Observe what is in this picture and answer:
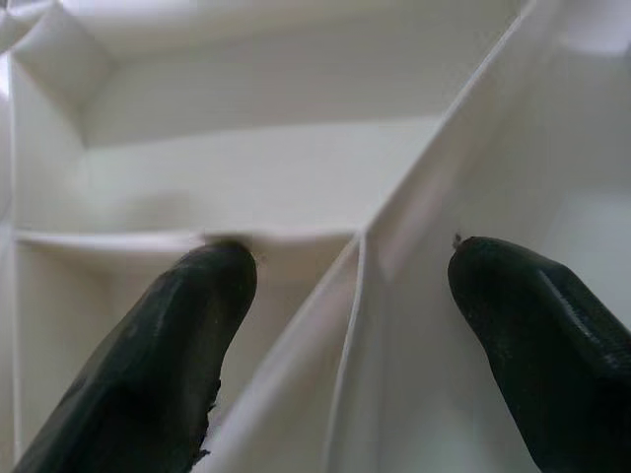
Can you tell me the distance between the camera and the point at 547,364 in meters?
0.065

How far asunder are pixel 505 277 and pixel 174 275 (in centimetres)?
6.1

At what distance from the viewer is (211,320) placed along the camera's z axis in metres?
0.074

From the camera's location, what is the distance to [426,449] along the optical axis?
8.6 cm

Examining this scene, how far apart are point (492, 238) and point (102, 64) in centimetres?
22.5

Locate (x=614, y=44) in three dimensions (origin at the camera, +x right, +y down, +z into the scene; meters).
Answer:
(0.093, -0.060, 0.126)

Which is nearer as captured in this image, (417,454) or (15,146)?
(417,454)

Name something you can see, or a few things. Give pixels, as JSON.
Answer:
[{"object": "diagonal rib", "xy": [434, 186]}]

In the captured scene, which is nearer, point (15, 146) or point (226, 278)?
point (226, 278)

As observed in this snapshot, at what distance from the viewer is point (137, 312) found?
6.3cm

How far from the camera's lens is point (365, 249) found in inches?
3.55

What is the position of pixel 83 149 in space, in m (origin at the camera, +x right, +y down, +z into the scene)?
(-0.121, -0.044, 0.204)

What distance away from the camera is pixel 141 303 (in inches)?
2.60

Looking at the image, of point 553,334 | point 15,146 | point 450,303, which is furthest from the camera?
point 15,146

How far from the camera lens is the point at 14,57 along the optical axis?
0.624ft

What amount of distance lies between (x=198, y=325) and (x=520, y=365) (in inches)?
2.27

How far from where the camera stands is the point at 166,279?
7.2 centimetres

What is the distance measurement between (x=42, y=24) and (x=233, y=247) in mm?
185
